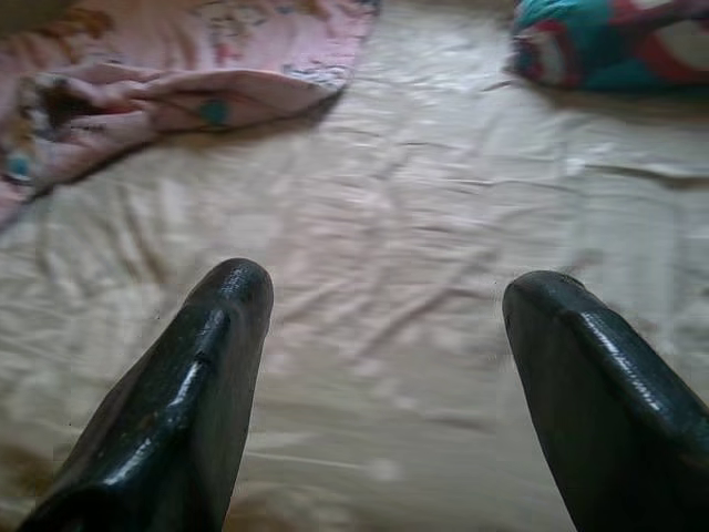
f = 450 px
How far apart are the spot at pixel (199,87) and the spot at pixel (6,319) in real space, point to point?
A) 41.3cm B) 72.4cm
A
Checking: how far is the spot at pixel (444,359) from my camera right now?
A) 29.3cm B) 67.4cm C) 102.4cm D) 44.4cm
D
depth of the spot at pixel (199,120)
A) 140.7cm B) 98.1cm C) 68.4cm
C
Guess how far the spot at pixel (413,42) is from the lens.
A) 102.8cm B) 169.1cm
A
